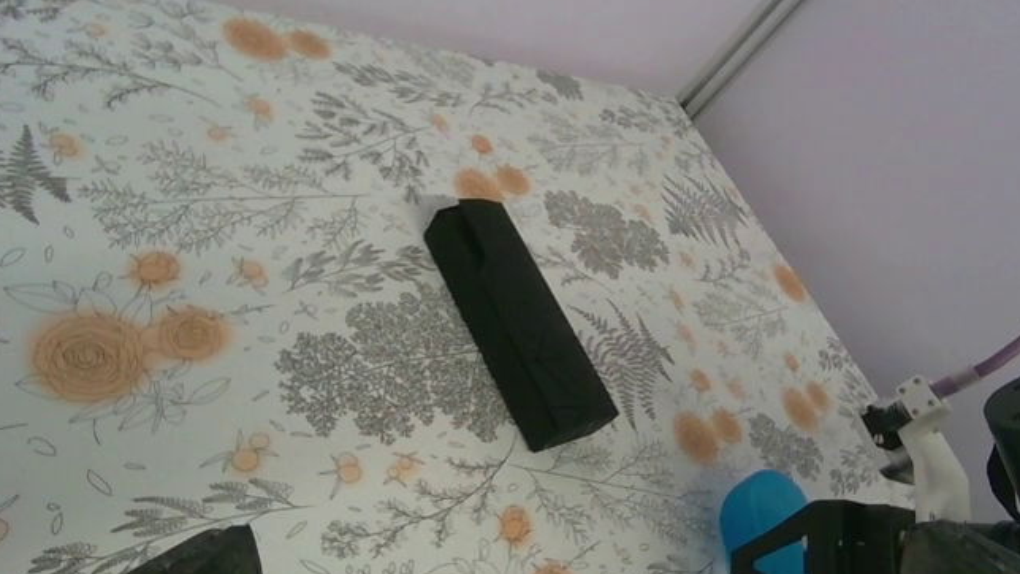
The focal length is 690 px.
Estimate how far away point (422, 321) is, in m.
0.41
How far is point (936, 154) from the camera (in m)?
0.67
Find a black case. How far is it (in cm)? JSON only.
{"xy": [558, 400], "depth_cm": 38.8}
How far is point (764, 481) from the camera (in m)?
0.45
